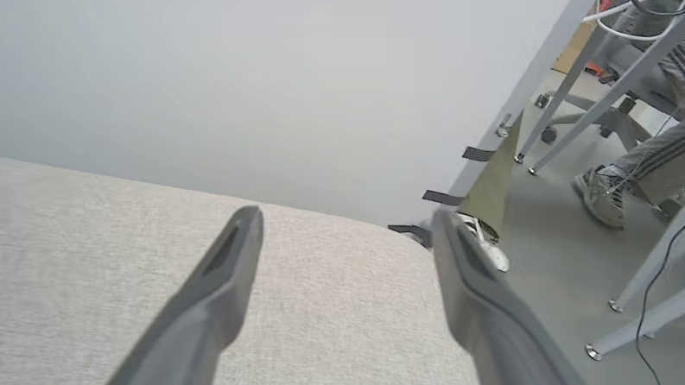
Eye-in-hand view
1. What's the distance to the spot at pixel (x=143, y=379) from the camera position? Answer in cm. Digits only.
6.4
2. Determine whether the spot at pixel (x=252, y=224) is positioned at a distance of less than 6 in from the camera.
yes
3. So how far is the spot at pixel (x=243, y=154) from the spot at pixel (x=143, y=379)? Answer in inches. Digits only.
22.1
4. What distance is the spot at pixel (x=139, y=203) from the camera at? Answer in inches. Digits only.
14.9
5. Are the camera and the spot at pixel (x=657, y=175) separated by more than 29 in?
yes
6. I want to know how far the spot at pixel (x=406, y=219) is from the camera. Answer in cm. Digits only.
71.9
